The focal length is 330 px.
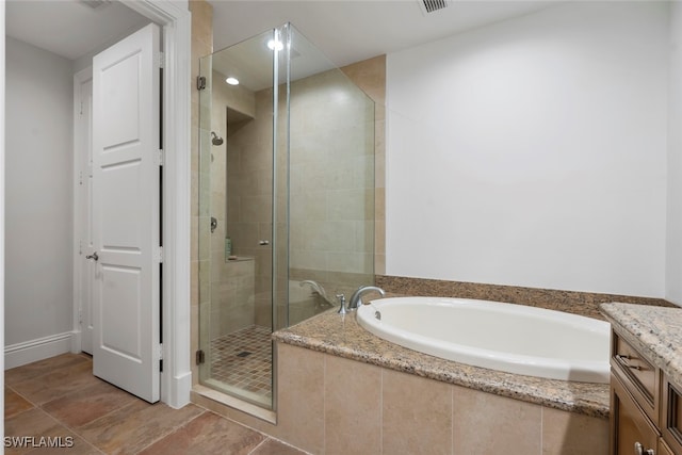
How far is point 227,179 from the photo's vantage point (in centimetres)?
213

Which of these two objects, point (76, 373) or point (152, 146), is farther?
point (76, 373)

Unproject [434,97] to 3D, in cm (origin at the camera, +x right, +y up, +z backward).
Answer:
(69, 96, -242)

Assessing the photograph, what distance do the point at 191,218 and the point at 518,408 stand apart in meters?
1.80

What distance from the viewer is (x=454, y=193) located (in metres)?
2.35

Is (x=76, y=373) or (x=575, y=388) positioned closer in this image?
(x=575, y=388)

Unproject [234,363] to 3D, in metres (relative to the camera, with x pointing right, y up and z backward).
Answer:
(-0.66, -0.85, -2.04)

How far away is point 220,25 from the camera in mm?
2256

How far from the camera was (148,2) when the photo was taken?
1.68 m

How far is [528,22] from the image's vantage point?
2111 millimetres

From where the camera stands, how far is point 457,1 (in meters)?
1.99

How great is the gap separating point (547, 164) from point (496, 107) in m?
0.51

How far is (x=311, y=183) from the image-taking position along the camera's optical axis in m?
2.11

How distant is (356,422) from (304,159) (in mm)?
1439

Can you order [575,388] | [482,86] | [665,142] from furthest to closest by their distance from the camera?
[482,86] → [665,142] → [575,388]

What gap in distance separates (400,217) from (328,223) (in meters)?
0.62

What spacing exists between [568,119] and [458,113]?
662 millimetres

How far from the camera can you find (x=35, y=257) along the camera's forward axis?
250cm

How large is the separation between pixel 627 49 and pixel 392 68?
1.44 metres

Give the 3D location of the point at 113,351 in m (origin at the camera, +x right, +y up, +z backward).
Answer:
(-1.44, -0.78, -2.07)

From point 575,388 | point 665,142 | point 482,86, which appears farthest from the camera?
point 482,86

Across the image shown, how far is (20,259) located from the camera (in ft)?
7.95

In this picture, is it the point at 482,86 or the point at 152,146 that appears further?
the point at 482,86
